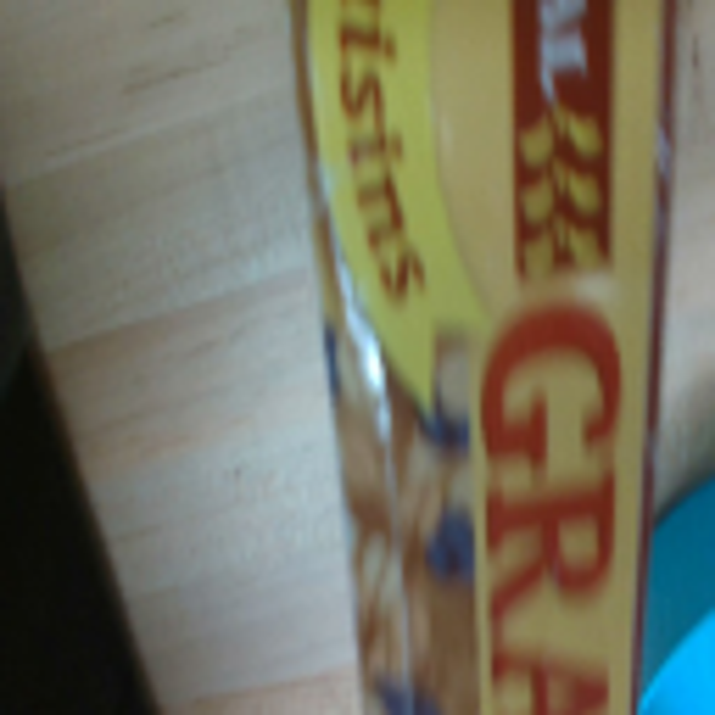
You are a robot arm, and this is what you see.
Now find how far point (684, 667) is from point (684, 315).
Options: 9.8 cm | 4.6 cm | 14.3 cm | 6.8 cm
9.8 cm
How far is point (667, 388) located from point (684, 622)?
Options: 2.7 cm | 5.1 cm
5.1 cm
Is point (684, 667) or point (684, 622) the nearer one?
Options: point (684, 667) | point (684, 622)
point (684, 622)
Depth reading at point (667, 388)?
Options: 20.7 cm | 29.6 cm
20.7 cm
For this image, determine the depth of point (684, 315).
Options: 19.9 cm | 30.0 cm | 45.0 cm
19.9 cm
